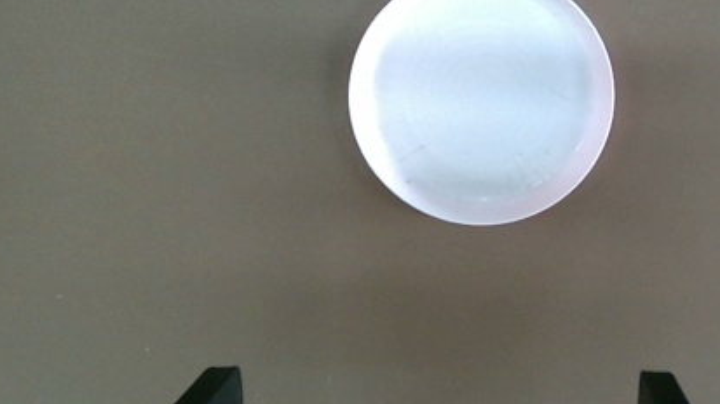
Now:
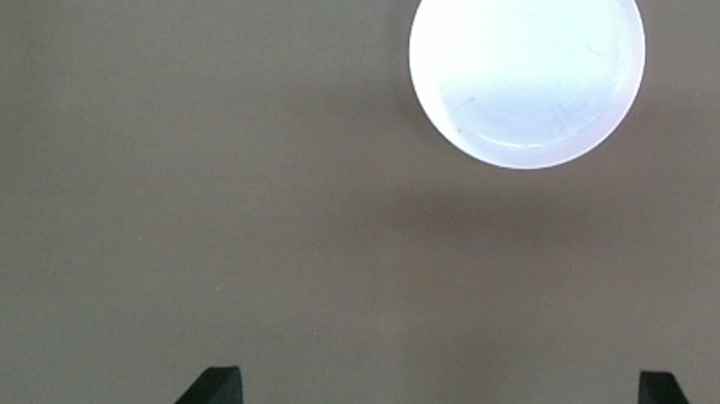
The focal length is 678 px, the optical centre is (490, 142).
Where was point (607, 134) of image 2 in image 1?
[574, 186]
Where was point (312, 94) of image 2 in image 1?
[244, 143]
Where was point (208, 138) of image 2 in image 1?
[129, 190]
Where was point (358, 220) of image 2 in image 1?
[299, 277]
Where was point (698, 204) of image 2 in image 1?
[675, 259]
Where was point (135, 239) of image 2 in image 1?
[53, 299]
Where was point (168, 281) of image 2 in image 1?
[92, 343]
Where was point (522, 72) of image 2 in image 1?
[477, 118]
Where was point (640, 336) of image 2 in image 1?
[612, 398]
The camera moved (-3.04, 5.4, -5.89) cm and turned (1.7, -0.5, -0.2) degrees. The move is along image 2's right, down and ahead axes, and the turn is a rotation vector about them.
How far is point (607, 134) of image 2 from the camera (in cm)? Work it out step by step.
In image 1: (574, 186)
Lens distortion: small
With the camera's turn undone = (574, 186) rotated by (-1.7, 0.5, 0.2) degrees = (580, 207)
Shift in y = 207 − 134 = 73 px
Pixels from centre = 207 − 142 = 65 px
Depth = (focal length × move down − pixels from centre × move ahead) / shift = (678 × 5.4 − 65 × (-5.89)) / 73 = (3661.2 − (-382.85)) / 73 = 4044.05 / 73 = 55.4 cm
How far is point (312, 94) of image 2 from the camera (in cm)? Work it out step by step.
In image 1: (244, 143)
Lens distortion: small
With the camera's turn undone = (244, 143) rotated by (-1.7, 0.5, 0.2) degrees = (251, 162)
Shift in y = 162 − 94 = 68 px
Pixels from centre = 162 − 142 = 20 px
Depth = (focal length × move down − pixels from centre × move ahead) / shift = (678 × 5.4 − 20 × (-5.89)) / 68 = (3661.2 − (-117.8)) / 68 = 3779 / 68 = 55.6 cm
